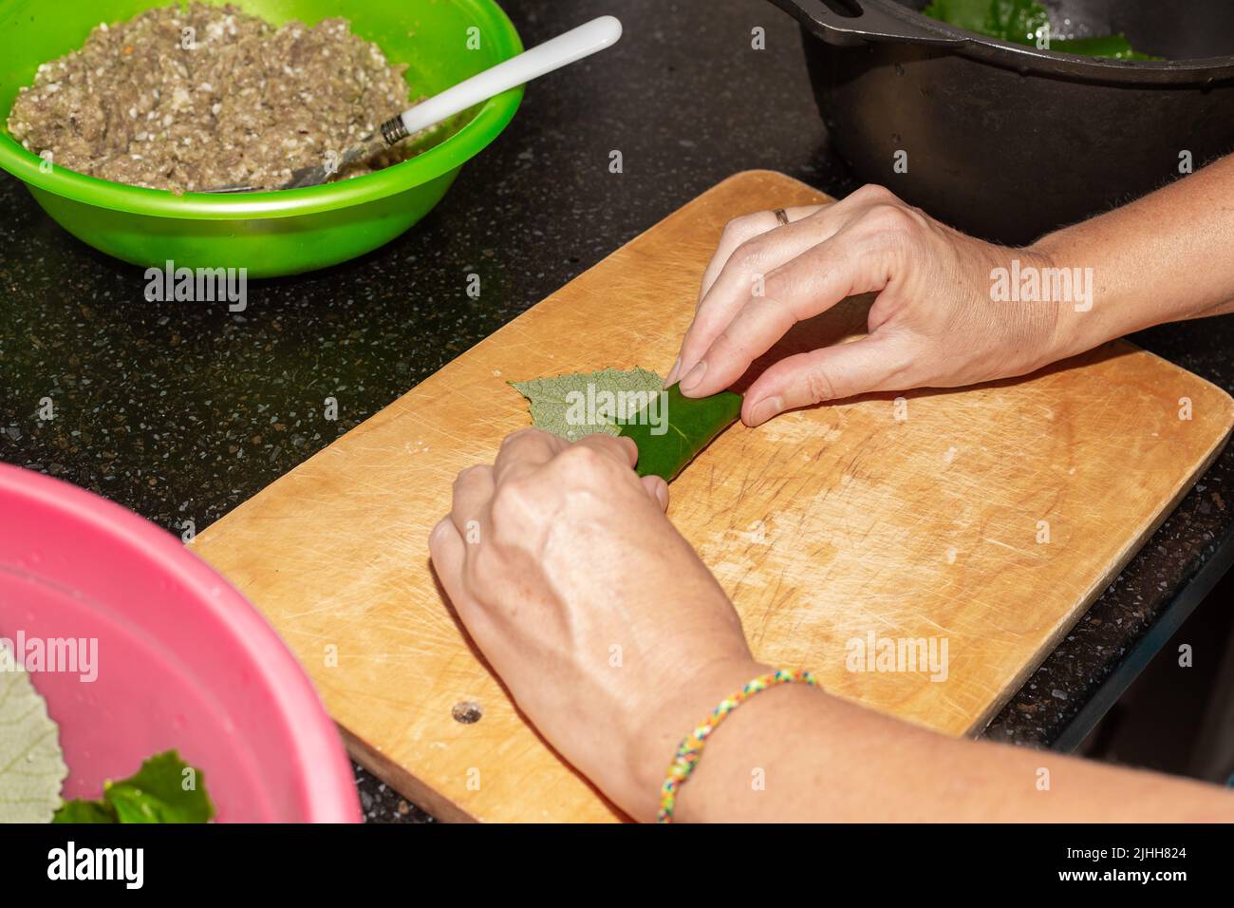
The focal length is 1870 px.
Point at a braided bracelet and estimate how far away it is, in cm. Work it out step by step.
Location: (711, 726)
Opposite edges: (655, 821), (781, 669)
Apparent size = √((781 − 655)² + (821 − 669)²) = 197 px
Real size ≈ 6.1 cm
Distance = focal length × real size ÷ apparent size = 1870 × 6.1 ÷ 197 = 57.9 cm
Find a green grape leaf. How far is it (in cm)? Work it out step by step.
Location: (630, 415)
Opposite edges: (510, 383), (722, 430)
Apparent size = √((722 − 510)² + (430 − 383)²) = 217 px
Real size ≈ 8.4 cm
Distance = focal length × real size ÷ apparent size = 1870 × 8.4 ÷ 217 = 72.4 cm
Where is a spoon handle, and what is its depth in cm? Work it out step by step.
Location: (511, 73)
Opposite edges: (385, 132), (620, 24)
Apparent size = √((620 − 385)² + (132 − 24)²) = 259 px
Real size ≈ 10.6 cm
Distance = focal length × real size ÷ apparent size = 1870 × 10.6 ÷ 259 = 76.5 cm
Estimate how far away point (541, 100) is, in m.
0.912
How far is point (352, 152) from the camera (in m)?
0.787
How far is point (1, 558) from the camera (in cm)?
58.1
